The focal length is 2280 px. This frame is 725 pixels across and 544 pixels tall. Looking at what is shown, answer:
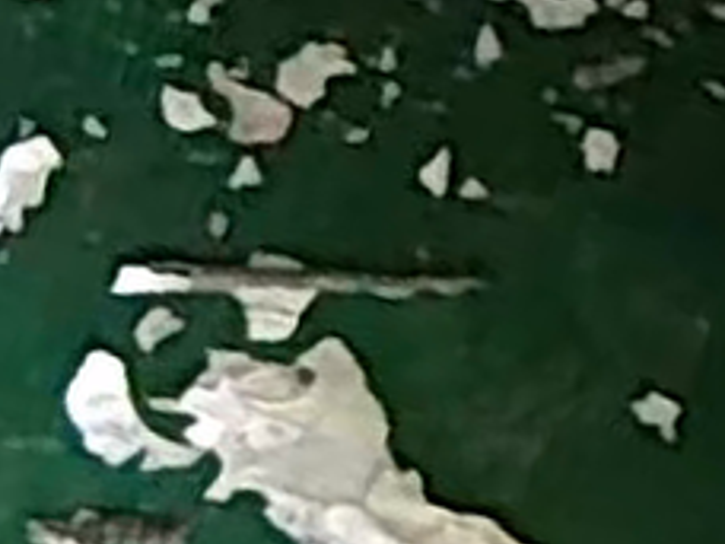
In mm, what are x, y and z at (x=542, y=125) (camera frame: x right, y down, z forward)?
(51, -41, 652)

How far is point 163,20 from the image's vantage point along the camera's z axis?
0.658 meters

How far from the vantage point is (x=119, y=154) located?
63.4cm

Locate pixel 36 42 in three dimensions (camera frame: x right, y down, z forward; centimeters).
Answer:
(-9.4, -6.6, 65.2)

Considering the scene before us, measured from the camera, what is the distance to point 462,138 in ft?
2.126

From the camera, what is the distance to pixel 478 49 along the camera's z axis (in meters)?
0.664

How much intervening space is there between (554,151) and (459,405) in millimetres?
88

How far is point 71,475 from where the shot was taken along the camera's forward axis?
1.897 feet

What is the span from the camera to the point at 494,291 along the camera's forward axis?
62.0 centimetres

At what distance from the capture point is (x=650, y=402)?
1.990 ft

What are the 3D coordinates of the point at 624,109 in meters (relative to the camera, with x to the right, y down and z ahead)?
(0.075, -0.046, 0.658)

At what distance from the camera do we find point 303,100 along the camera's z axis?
0.651 metres

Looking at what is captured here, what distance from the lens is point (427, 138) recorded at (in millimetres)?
645
